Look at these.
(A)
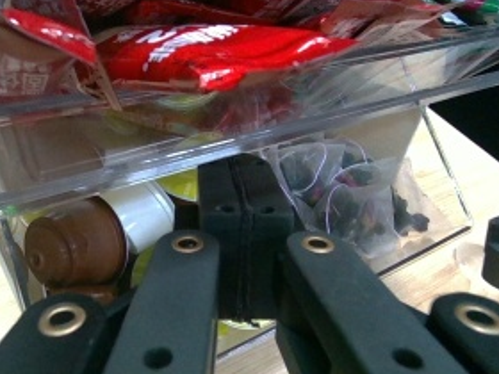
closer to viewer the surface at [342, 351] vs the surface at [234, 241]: The surface at [342, 351]
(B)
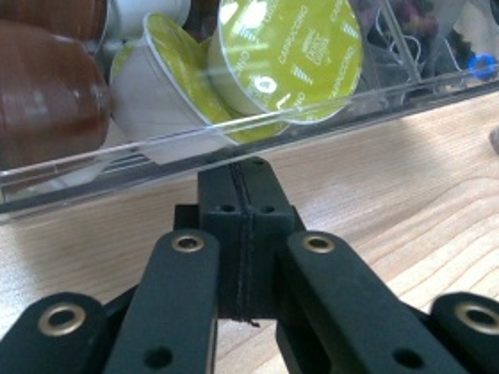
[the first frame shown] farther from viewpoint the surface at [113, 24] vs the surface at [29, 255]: The surface at [29, 255]
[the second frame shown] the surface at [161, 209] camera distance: 17.7 centimeters
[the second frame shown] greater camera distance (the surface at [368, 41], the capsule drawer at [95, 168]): The surface at [368, 41]
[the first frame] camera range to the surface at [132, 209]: 19.2 centimeters
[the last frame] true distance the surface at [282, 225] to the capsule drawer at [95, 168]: 4.7 centimeters
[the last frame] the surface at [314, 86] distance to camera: 12.6 centimeters
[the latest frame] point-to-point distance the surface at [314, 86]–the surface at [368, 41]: 9.3 centimeters
